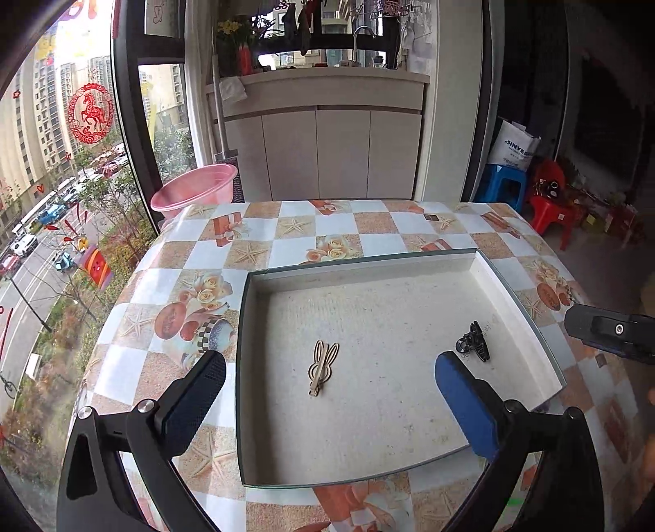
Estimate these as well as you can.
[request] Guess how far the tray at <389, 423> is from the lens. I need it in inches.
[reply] 7in
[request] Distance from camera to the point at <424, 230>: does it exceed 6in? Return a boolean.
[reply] true
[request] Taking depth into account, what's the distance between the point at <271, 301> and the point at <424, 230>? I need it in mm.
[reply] 259mm
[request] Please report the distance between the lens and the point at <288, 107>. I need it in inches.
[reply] 42in
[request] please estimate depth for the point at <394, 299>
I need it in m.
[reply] 0.27m
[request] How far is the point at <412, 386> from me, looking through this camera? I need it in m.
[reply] 0.20m
